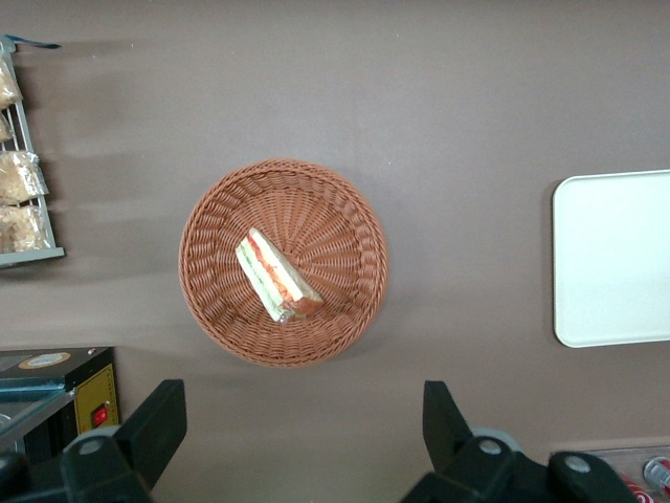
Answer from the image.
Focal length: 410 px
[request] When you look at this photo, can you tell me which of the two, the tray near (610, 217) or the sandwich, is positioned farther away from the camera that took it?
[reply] The tray
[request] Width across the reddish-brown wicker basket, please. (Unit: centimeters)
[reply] 29.0cm
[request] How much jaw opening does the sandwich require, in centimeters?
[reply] 5.8cm
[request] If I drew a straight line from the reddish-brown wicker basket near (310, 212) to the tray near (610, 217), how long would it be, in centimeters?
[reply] 45.6cm
